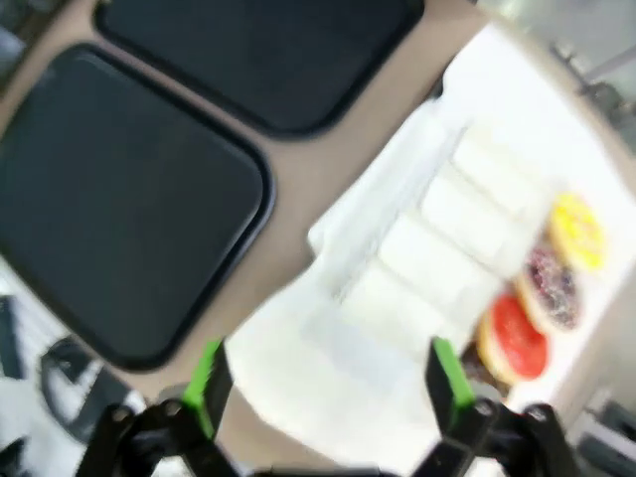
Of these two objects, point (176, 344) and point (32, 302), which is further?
point (32, 302)

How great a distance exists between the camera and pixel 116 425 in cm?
8.1

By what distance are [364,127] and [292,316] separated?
0.155 metres

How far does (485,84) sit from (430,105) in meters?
0.061

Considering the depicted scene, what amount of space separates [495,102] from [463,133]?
0.055m

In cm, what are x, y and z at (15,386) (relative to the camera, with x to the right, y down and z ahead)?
(-48.8, 22.4, 41.8)

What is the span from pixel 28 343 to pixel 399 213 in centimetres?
53.5

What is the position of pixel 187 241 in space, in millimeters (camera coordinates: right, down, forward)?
(-96, -6, 268)

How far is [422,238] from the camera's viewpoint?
0.241 m

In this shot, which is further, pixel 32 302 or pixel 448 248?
pixel 32 302

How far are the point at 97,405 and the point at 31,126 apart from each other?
370mm

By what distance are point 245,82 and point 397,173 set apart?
13.9 cm

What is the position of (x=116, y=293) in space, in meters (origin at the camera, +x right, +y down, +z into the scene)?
(-0.162, 0.036, 0.269)

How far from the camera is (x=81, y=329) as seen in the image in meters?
0.272

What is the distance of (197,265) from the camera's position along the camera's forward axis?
0.268m

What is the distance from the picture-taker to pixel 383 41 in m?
0.268

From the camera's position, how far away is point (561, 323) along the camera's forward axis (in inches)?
10.23

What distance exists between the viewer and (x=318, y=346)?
0.848 feet

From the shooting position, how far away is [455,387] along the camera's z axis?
3.85 inches

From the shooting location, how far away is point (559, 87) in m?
0.268
